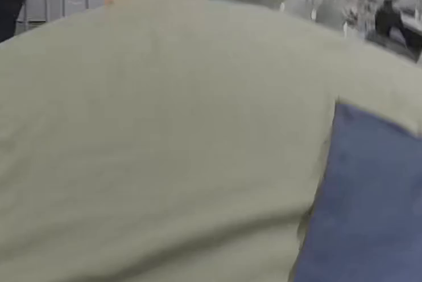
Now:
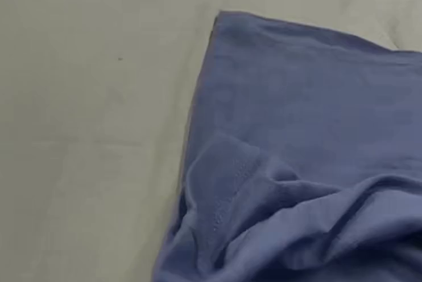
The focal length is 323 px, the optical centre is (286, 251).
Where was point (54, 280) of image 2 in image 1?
[293, 165]
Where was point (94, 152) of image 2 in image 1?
[300, 138]
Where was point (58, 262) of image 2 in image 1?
[294, 161]
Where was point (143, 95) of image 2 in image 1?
[313, 125]
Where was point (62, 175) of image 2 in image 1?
[289, 140]
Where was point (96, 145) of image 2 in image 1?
[300, 136]
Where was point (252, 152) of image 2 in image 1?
[354, 156]
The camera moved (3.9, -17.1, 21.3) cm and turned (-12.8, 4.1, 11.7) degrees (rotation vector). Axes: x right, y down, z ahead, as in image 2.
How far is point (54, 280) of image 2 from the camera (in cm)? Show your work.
Same point in image 1: (293, 165)
Lens distortion: too large to triangulate
Depth ≈ 9.5 cm
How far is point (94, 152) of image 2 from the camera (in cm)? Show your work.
Same point in image 1: (300, 138)
Lens distortion: too large to triangulate
Depth ≈ 12.2 cm
